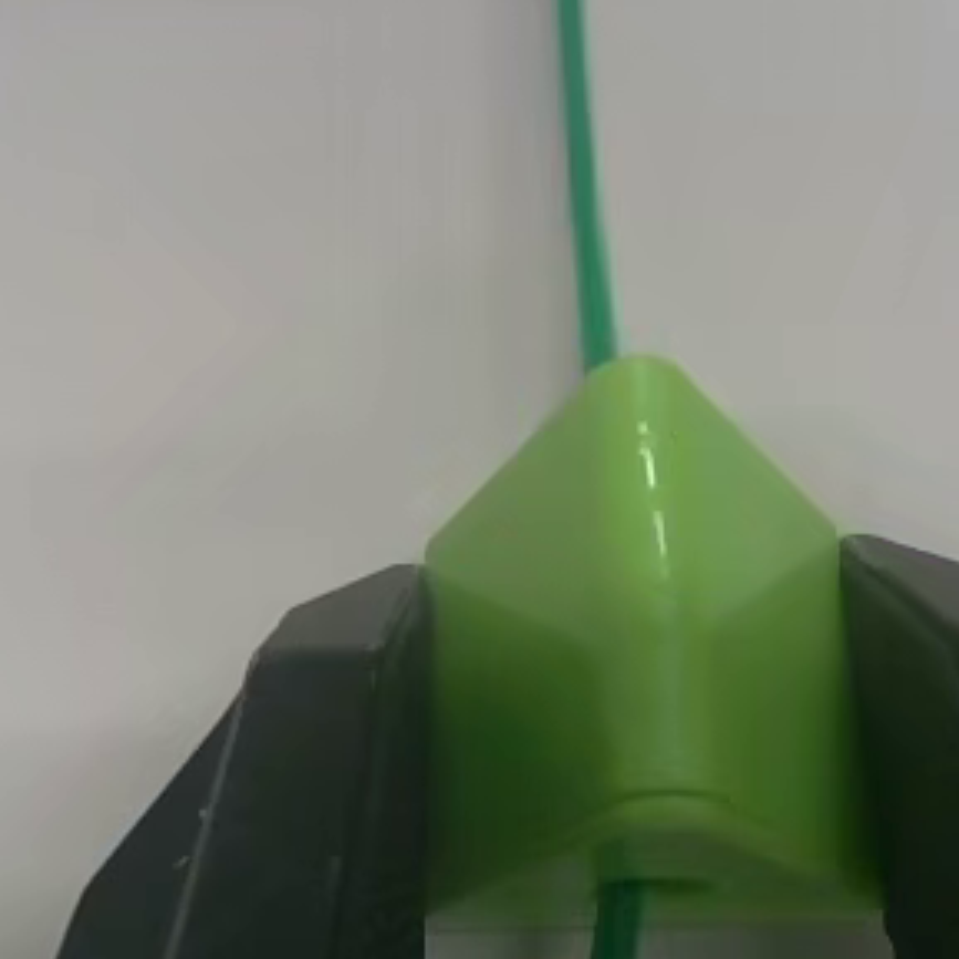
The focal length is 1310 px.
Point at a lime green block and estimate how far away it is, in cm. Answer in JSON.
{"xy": [638, 582], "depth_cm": 8.1}
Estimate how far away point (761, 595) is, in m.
0.085
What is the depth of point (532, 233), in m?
0.125
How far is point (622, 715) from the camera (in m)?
0.077
